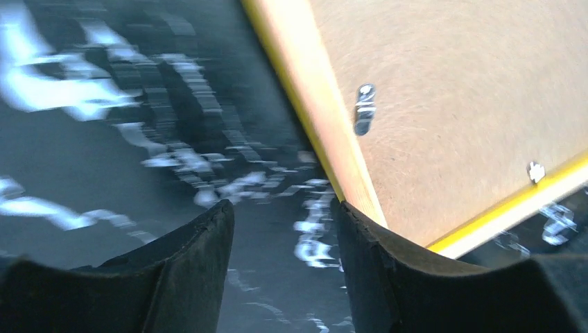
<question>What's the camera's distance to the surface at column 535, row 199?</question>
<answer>Roughly 205 mm.</answer>
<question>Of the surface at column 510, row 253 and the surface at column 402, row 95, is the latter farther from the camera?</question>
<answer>Nope.</answer>
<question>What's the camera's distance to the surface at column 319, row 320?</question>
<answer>Roughly 219 mm.</answer>
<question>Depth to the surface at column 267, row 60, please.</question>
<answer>Roughly 124 mm.</answer>
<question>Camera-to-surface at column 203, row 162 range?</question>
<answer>Roughly 136 mm.</answer>
